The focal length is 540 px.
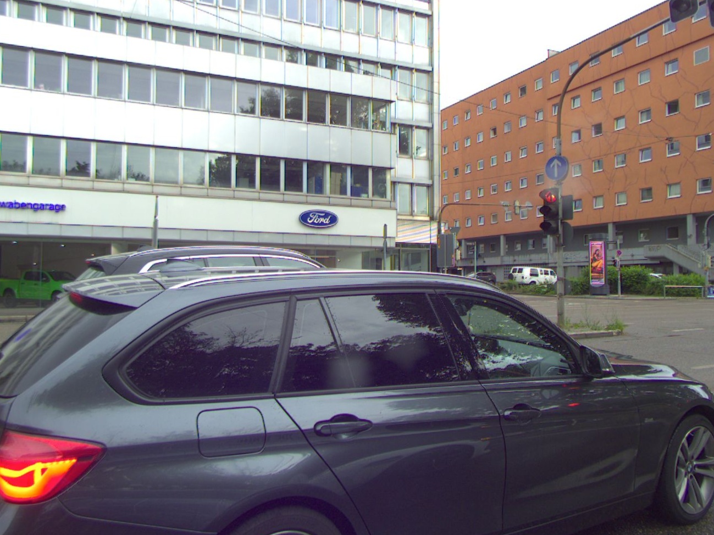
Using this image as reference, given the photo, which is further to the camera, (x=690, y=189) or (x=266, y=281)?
(x=690, y=189)

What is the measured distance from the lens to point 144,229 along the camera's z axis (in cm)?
2328

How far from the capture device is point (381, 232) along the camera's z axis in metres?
25.3

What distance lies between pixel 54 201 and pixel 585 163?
58.7m

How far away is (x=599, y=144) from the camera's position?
6322 centimetres

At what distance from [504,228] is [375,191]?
167 ft

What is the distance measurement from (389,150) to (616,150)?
42.1m

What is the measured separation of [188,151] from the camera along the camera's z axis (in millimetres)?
27070

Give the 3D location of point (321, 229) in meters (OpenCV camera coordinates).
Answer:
(-1.82, -1.86, 27.26)

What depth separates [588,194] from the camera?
211 feet

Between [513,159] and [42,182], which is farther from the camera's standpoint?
[513,159]

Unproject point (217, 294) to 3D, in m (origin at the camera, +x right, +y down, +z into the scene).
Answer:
(-0.53, 0.10, 2.00)

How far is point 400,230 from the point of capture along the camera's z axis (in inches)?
1314

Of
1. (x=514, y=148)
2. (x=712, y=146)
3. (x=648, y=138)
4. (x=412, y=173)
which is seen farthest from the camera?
(x=514, y=148)

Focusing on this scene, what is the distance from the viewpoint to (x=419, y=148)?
117ft

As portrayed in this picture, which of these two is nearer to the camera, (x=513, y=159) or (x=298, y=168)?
(x=298, y=168)

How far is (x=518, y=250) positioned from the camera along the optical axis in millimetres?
73784

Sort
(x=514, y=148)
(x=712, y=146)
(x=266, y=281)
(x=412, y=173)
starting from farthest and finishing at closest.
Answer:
1. (x=514, y=148)
2. (x=712, y=146)
3. (x=412, y=173)
4. (x=266, y=281)

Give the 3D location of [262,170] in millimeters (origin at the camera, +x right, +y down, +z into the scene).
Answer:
(-5442, -5332, 30547)

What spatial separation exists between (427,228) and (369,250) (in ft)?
14.2

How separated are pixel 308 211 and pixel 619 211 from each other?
45.9 m

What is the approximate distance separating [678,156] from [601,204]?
9.15m

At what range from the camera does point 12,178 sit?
20830 mm
